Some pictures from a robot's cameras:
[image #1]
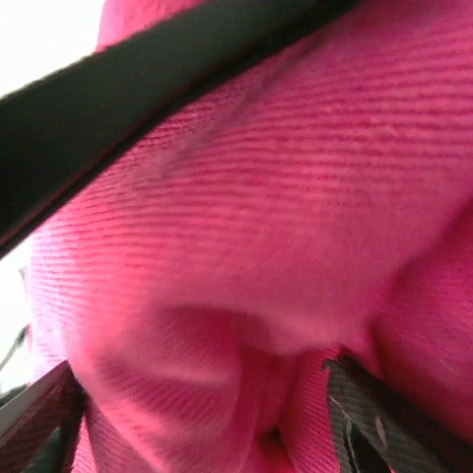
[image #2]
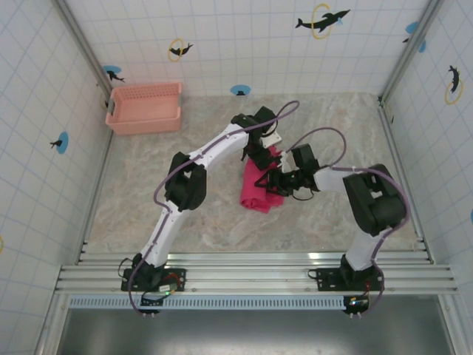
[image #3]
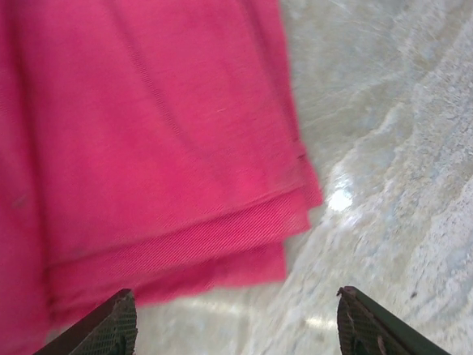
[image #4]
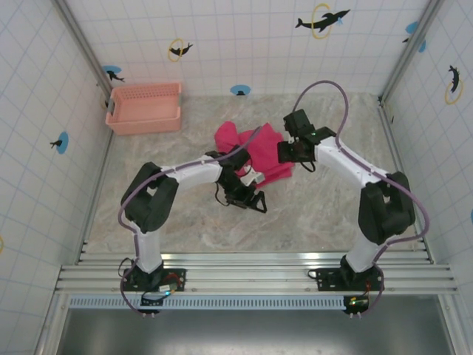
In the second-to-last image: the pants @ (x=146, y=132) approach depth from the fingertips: 13 centimetres
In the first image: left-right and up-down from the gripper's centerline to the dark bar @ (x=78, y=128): 2 centimetres to the left / 6 centimetres up
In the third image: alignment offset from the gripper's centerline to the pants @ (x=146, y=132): 6 centimetres to the left / 2 centimetres up
